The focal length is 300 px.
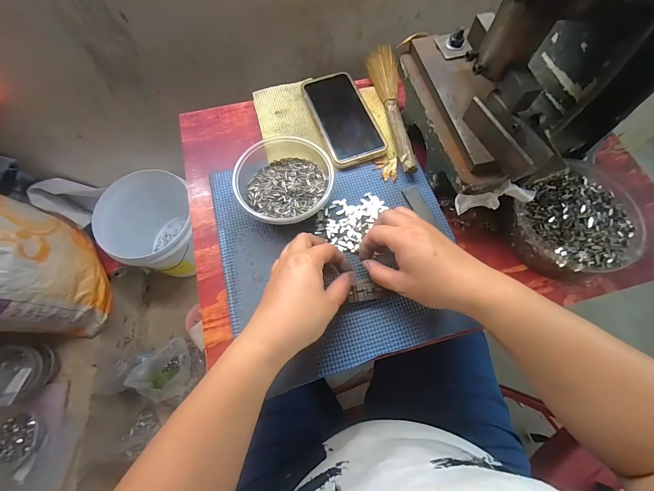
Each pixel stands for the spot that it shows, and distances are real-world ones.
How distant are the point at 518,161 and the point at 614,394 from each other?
8.33 inches

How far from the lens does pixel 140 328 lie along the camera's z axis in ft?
3.229

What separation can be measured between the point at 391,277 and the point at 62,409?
3.130 ft

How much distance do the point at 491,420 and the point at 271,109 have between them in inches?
20.98

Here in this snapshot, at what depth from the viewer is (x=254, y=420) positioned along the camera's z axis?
261 millimetres

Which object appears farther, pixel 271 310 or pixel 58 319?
pixel 58 319

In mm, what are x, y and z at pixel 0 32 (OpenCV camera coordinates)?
(-543, -355, 498)

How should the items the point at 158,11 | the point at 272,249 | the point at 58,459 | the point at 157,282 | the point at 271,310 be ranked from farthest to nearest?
the point at 157,282
the point at 58,459
the point at 158,11
the point at 272,249
the point at 271,310

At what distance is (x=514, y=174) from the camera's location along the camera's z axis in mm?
296

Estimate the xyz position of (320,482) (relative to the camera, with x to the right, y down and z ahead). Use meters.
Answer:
(-0.006, 0.236, 0.297)

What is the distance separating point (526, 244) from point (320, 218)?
23.8 cm

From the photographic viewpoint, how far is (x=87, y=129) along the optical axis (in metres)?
0.708

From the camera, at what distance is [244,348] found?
0.785 feet

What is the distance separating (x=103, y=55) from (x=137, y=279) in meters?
0.657

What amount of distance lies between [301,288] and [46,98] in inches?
29.79

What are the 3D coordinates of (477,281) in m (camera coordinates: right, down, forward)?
(0.127, 0.031, 0.252)

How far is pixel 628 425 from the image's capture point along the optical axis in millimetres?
240

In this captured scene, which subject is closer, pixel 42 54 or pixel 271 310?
pixel 271 310

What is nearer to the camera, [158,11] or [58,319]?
[158,11]

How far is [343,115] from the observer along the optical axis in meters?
0.420

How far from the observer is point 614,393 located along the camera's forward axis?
24.3cm

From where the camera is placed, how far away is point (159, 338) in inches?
38.72

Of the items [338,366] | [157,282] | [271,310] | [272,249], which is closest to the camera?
[271,310]
